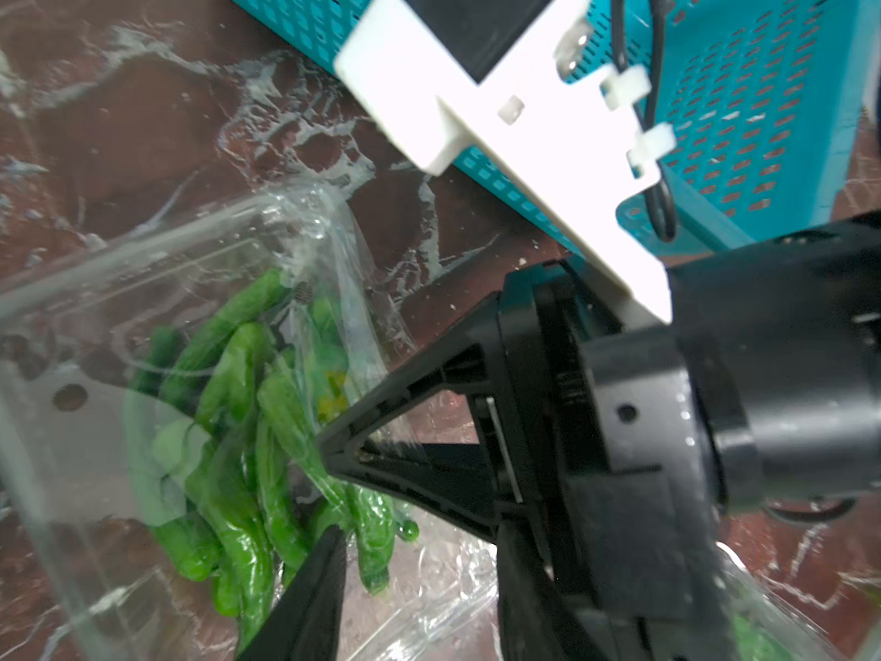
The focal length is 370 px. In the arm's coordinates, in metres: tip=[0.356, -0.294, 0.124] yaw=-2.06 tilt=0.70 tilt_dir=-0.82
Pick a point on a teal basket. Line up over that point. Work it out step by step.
Teal basket: at (766, 63)
Where the gripper would land: (397, 511)
Offset right in the image ≈ 0.221 m
Offset up in the image ≈ 0.216 m
Image right, in the arm's axes = (cos(yaw), sin(yaw)) = (cos(-2.06), sin(-2.06)) = (-0.470, -0.883)
Image up, in the arm's axes = (-sin(yaw), cos(yaw)) = (0.883, -0.470)
Move = offset right × image right + offset up × image up = 0.221 × (-0.470, -0.883) + 0.216 × (0.883, -0.470) = (0.087, -0.297) m
New position = tip + move = (0.356, -0.294) + (0.087, -0.297) = (0.443, -0.591) m
Distance to move = √(0.087² + (-0.297)²) = 0.309 m
Lined up already (within 0.02 m)? 0.309 ≥ 0.02, so no
